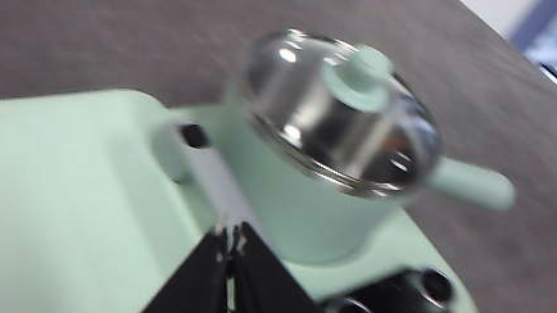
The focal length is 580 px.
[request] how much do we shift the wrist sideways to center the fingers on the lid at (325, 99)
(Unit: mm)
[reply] Approximately 62 mm to the right.
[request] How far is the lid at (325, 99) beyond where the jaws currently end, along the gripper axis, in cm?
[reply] Roughly 25.8 cm ahead of the tips.
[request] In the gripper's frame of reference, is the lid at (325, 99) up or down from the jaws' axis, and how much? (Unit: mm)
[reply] Move the gripper 62 mm down.
